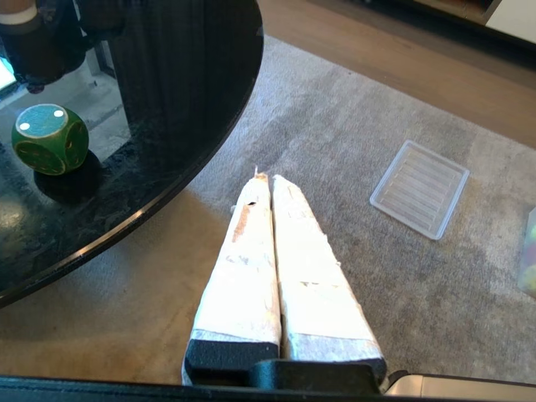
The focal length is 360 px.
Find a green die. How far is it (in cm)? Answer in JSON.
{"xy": [49, 133], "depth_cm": 32.2}
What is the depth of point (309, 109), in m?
1.095
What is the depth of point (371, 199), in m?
0.925
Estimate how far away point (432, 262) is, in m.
0.835
